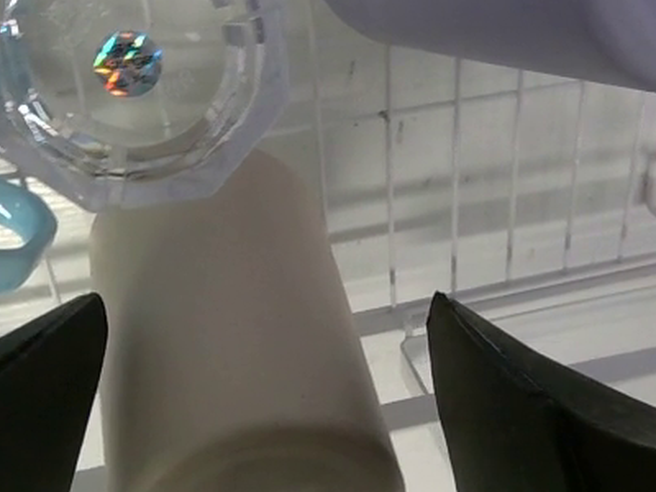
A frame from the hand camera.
range to the tan cup at (241,417) ... 120 mm.
the surface at (558,200) camera range ... 325 mm.
the surface at (333,238) range from camera ... 303 mm.
